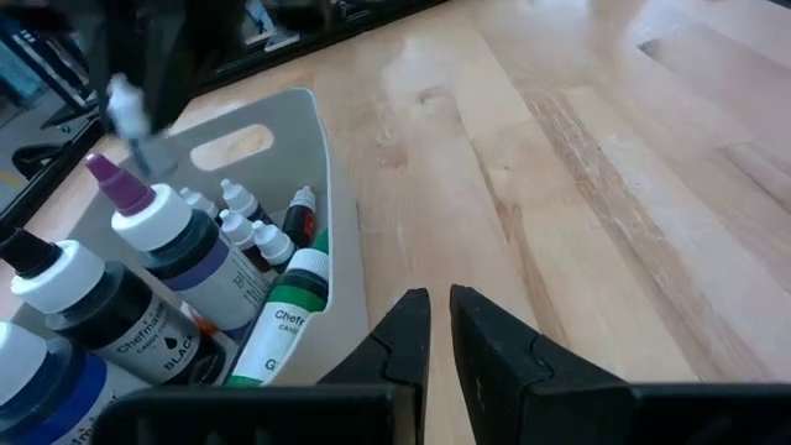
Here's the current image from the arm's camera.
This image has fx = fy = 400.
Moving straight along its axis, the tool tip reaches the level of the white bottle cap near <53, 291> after 3 cm.
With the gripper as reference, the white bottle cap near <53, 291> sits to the left.
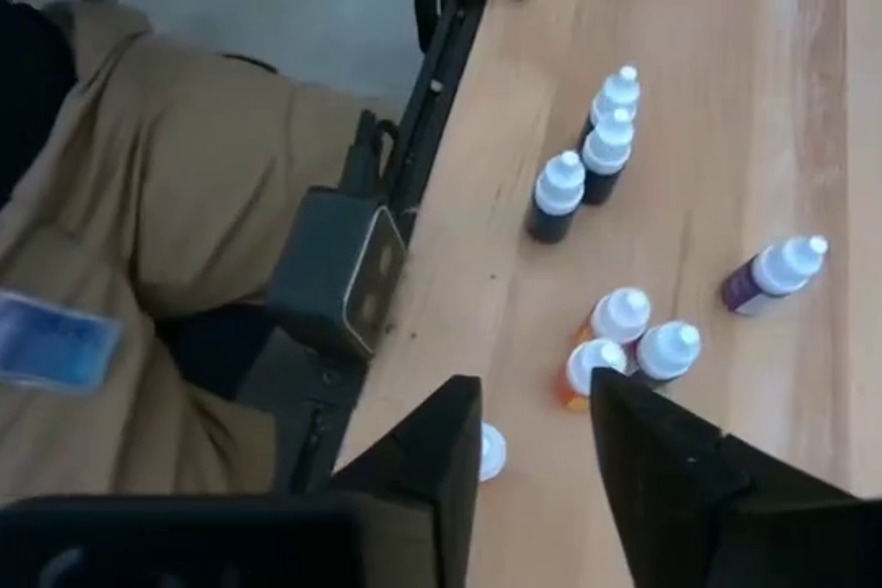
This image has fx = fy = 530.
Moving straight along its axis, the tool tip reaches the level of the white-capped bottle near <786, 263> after 8 cm.
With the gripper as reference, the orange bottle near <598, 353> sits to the right.
